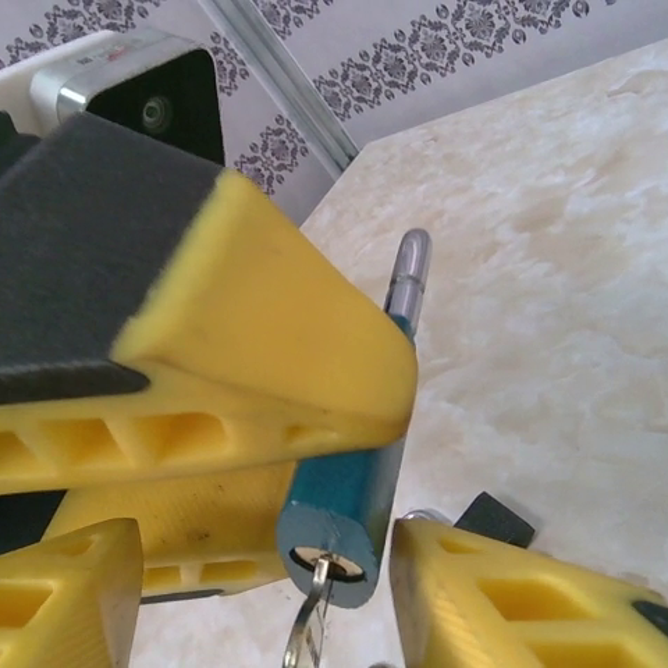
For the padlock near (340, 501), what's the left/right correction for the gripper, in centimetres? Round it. right: 1
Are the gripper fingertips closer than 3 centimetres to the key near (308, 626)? yes
